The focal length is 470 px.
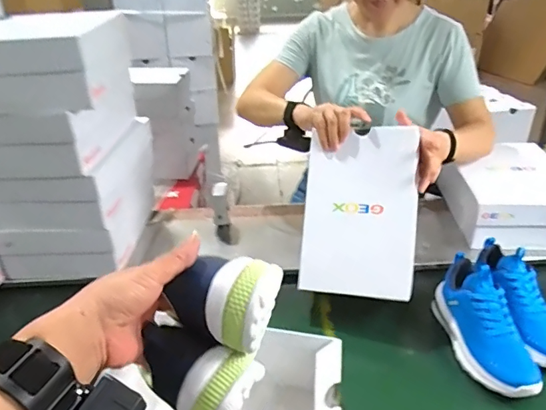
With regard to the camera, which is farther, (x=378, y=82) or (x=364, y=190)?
(x=378, y=82)

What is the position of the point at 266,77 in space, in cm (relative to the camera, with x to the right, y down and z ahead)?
(-1.6, -31.2, 113.9)

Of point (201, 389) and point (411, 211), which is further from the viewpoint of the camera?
point (411, 211)

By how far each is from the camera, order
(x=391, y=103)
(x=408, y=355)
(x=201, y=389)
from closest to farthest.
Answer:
(x=201, y=389), (x=408, y=355), (x=391, y=103)

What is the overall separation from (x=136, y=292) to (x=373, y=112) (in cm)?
86.2

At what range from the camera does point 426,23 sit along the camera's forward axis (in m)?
1.086

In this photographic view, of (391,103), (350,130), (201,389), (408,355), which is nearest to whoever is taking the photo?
(201,389)

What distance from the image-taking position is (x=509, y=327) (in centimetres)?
72.2

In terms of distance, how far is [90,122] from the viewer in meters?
0.795

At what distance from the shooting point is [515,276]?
803 millimetres

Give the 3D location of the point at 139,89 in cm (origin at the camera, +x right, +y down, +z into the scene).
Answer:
(-38.5, -33.4, 134.8)

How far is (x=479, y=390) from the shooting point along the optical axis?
71.0cm

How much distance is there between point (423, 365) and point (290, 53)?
77.3cm

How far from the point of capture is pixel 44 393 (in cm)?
28.2

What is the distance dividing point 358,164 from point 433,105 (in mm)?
449

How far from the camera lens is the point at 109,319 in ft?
1.075

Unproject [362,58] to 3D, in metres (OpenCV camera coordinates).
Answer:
(0.212, -0.349, 1.108)

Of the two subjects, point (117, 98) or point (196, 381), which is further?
point (117, 98)

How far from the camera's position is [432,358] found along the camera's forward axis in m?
0.764

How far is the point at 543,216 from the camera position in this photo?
0.936 metres

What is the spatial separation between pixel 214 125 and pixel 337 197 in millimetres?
1507

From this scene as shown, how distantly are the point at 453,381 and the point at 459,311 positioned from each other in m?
0.115

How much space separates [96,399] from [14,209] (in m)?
0.661
